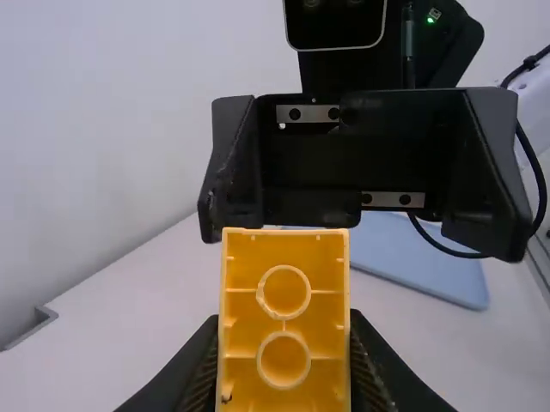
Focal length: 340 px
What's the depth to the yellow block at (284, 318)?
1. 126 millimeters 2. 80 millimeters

2.

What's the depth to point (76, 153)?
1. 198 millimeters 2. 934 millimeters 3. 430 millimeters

3.

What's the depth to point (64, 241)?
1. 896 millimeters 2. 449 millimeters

2.

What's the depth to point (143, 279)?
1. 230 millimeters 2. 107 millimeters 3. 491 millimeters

3.

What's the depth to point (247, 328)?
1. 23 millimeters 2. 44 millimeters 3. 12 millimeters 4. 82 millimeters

4.

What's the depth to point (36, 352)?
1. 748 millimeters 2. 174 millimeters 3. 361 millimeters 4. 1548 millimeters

3.

